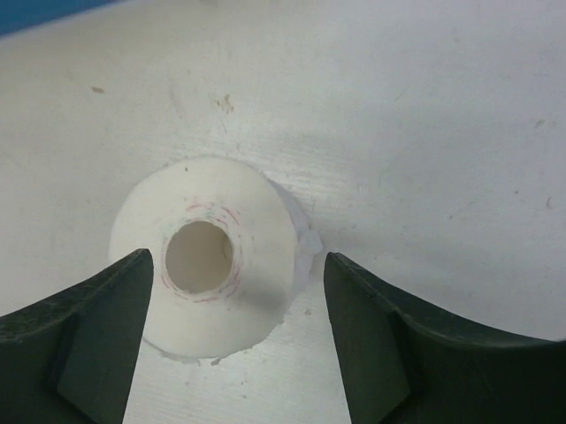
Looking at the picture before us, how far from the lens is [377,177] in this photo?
1.011 ft

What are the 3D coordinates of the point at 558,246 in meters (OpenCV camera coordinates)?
(0.196, 0.024, 0.292)

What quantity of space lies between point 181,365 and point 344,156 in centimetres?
22.3

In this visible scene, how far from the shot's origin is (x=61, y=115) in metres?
0.343

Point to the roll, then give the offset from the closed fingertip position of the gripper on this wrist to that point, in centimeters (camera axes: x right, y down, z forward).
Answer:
(263, 222), offset (0.7, -1.3, 5.4)

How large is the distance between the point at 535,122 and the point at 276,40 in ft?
0.675

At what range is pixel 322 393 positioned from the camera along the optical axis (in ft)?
1.013

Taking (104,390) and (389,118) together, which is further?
(389,118)

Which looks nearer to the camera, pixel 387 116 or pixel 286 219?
pixel 286 219

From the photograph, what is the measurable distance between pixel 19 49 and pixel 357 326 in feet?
1.368

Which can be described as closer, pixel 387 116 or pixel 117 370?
pixel 117 370

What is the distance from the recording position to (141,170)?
1.089ft

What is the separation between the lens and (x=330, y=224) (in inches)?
12.27

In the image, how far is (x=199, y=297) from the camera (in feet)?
0.672

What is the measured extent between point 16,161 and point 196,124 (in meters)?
0.188

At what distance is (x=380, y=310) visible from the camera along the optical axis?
0.091 m

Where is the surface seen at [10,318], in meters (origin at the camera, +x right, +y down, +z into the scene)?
(-0.059, 0.023, 0.077)

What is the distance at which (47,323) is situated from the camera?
73mm
